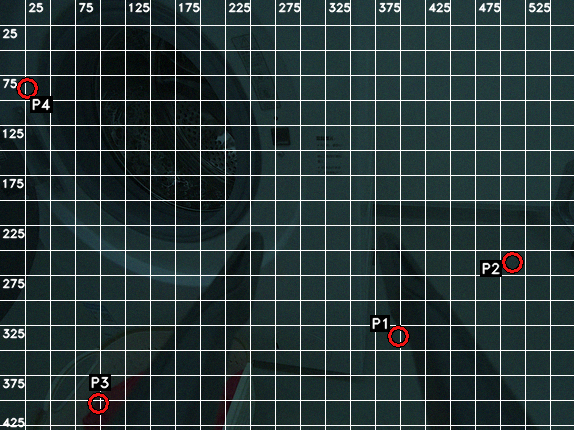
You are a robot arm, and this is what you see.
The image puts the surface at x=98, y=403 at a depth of 454 millimetres.
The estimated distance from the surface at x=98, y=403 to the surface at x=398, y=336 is 556 millimetres.
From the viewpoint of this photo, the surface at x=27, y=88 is 420 millimetres away.
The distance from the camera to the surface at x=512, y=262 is 735 millimetres.
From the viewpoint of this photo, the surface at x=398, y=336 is 591 millimetres away.
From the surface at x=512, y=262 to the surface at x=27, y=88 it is 1058 millimetres.
